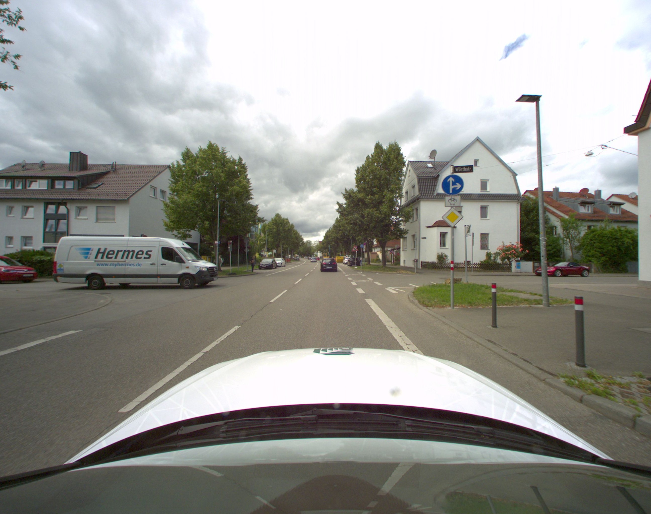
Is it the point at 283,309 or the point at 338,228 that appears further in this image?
the point at 338,228

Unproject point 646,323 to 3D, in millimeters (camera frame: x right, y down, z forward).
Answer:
(6460, 1373, 4972)

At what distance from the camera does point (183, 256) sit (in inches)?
482

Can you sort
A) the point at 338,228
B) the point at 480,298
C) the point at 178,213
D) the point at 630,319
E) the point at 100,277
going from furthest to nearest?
the point at 338,228, the point at 178,213, the point at 100,277, the point at 480,298, the point at 630,319

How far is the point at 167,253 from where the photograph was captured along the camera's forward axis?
12.8m

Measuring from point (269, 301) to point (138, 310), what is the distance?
3.83 m

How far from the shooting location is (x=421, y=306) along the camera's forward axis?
7.11m

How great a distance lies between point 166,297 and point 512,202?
32071mm

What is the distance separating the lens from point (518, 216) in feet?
86.5

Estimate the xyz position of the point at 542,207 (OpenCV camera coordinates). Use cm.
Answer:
(611, -138, 702)

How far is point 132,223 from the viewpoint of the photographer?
74.0 ft

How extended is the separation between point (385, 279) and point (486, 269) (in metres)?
13.5

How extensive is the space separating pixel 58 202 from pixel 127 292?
780 inches

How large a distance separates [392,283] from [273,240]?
36.5 metres

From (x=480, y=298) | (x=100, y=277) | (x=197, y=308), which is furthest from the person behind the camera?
(x=100, y=277)

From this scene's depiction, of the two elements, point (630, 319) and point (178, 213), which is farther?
point (178, 213)

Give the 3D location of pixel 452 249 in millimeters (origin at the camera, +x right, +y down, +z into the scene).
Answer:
(12986, -594, 25741)

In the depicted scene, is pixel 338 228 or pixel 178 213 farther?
pixel 338 228

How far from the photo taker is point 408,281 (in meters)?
15.1

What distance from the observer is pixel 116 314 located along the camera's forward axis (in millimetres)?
6732

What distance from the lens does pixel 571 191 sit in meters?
35.3

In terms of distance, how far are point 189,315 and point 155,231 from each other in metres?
24.3

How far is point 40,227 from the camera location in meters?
22.2
